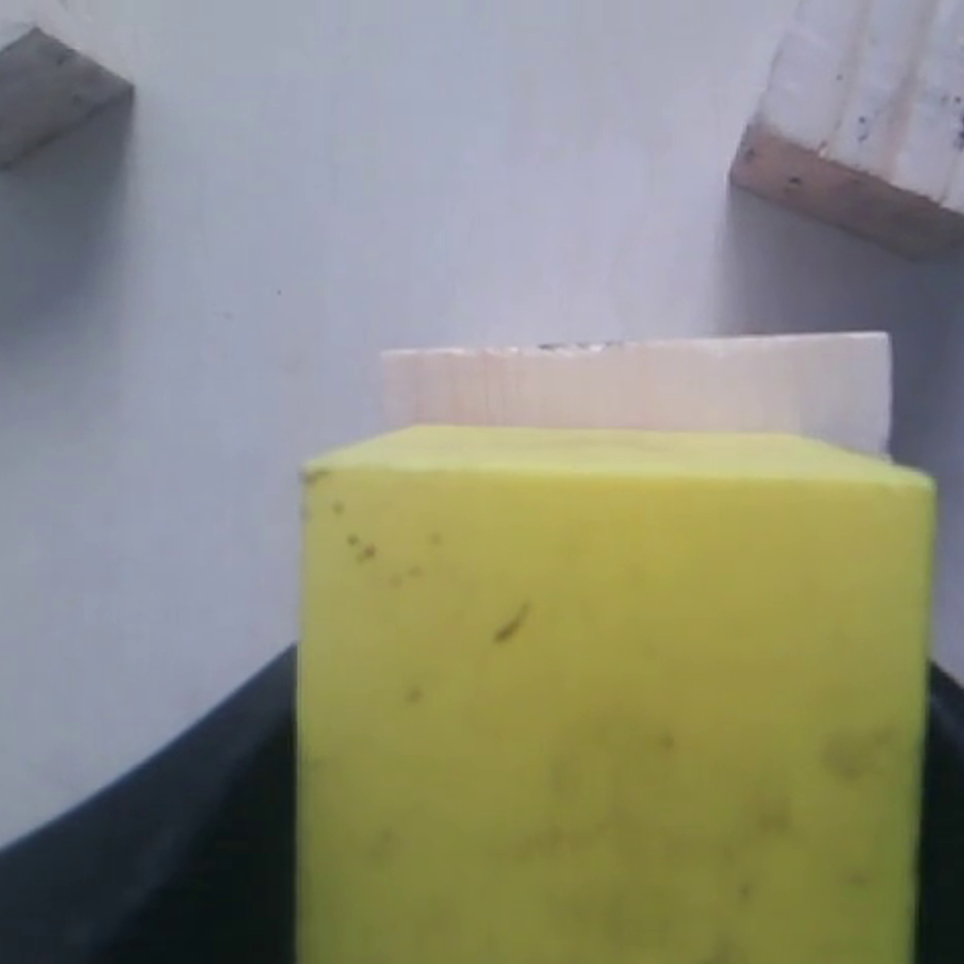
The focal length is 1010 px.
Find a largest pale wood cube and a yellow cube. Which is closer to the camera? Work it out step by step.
Largest pale wood cube: at (899, 122), depth ~ 18.2 cm
Yellow cube: at (616, 667), depth ~ 8.6 cm
Comparison: 8.6 < 18.2
Closer: yellow cube
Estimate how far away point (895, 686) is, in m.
0.088
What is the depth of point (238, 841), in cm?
8.4
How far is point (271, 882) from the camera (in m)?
0.091
